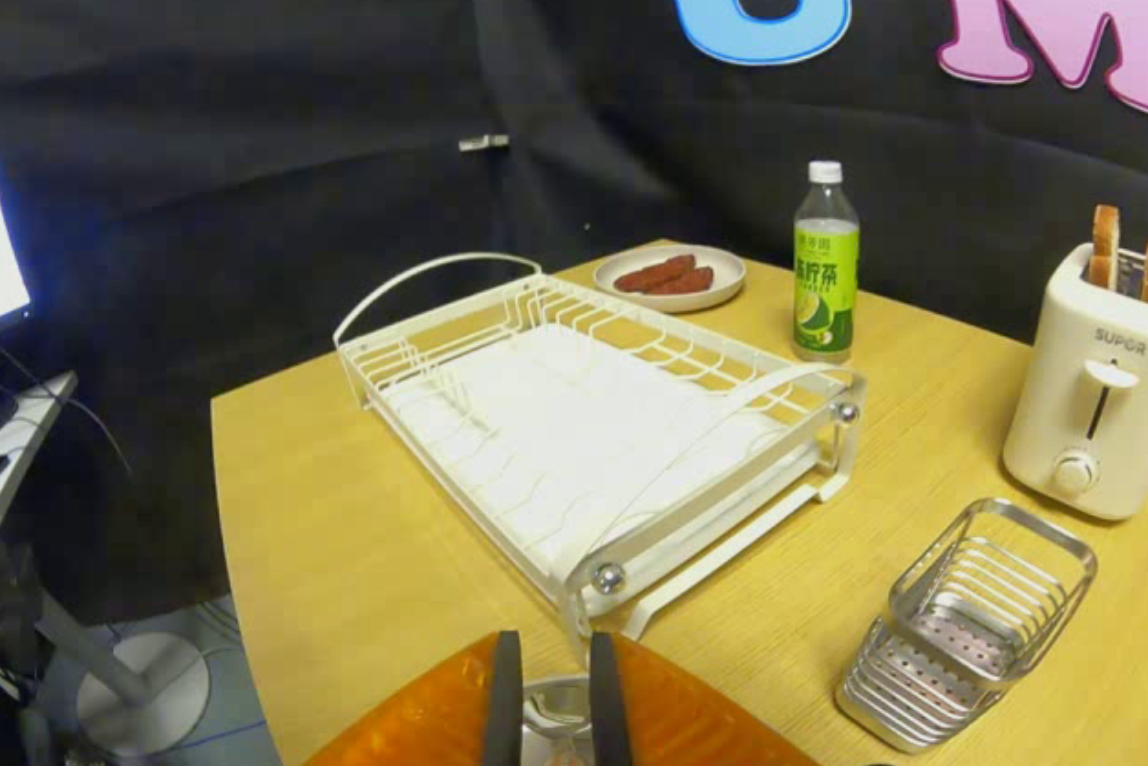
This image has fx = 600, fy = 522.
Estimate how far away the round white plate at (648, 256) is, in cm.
79.9
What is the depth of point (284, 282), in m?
1.03
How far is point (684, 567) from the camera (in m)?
0.35
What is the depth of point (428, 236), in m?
1.14
